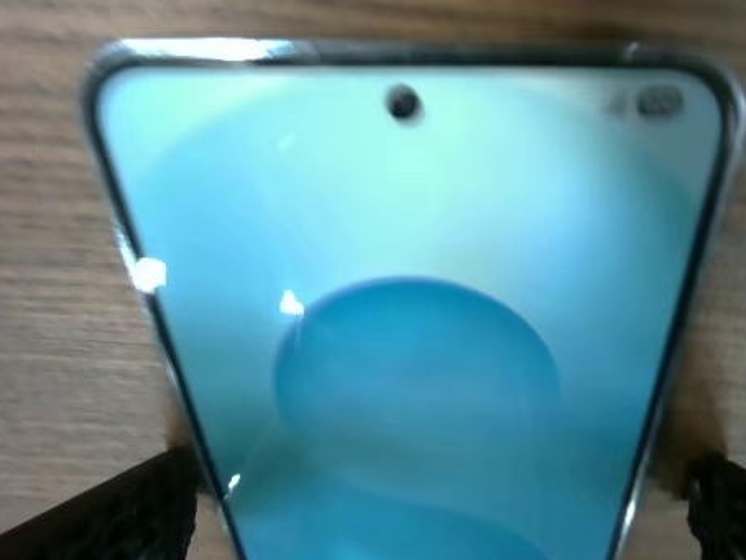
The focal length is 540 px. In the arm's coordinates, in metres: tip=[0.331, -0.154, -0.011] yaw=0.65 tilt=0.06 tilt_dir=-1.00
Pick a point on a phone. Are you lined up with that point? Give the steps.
Phone: at (413, 214)
Going straight down, the gripper lands at: (447, 485)
Gap right in the picture ≈ -0.004 m
Gap up in the picture ≈ 0.052 m
Picture right, in the arm's axes = (cos(yaw), sin(yaw)) = (cos(0.65), sin(0.65)) = (0.796, 0.605)
Picture up, in the arm's axes = (-sin(yaw), cos(yaw)) = (-0.605, 0.796)
Move = gap right × picture right + gap up × picture up = -0.004 × (0.796, 0.605) + 0.052 × (-0.605, 0.796) = (-0.035, 0.039) m
New position = tip + move = (0.331, -0.154) + (-0.035, 0.039) = (0.296, -0.115) m
Length of the move = √((-0.035)² + 0.039²) = 0.052 m
Lined up (within 0.02 m)? 0.052 ≥ 0.02, so no
